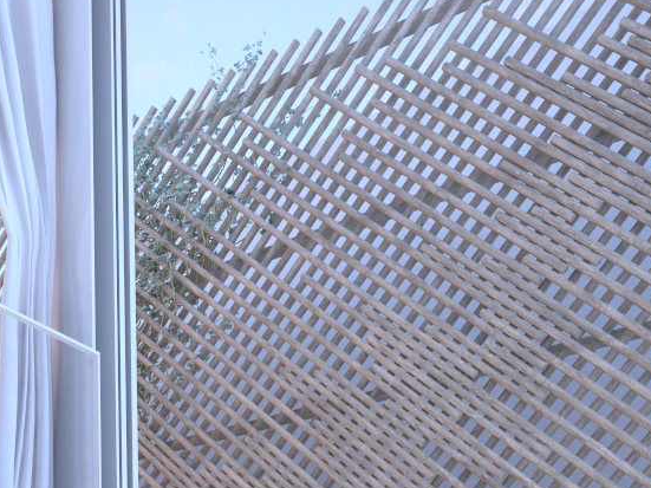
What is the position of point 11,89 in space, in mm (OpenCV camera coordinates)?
(-776, -355, 2762)

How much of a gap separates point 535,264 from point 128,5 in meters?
1.78

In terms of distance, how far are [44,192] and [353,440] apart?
1.82m

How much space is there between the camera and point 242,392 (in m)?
4.55

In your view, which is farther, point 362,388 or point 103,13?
point 362,388

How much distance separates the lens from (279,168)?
16.1ft

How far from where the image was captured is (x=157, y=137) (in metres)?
5.32

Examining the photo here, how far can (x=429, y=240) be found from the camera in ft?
14.4

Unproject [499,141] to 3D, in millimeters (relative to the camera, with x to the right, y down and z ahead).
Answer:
(674, -348, 4503)

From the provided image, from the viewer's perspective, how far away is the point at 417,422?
4.03 meters

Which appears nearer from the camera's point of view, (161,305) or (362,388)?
(362,388)

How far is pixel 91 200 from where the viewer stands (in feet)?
8.91

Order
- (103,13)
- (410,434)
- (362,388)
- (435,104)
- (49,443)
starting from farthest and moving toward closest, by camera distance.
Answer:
(435,104)
(362,388)
(410,434)
(103,13)
(49,443)

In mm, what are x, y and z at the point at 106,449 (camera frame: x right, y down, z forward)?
(-541, 460, 2474)

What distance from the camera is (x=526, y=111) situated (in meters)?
4.43

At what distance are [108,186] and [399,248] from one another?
6.03 ft

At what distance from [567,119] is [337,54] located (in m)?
1.32

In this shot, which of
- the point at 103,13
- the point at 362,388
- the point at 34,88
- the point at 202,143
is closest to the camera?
the point at 34,88

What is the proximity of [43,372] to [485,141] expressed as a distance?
2454mm

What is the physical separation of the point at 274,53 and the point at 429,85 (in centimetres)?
89

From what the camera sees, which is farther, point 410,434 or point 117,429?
point 410,434

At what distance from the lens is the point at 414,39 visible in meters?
4.91

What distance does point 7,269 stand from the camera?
2.52m
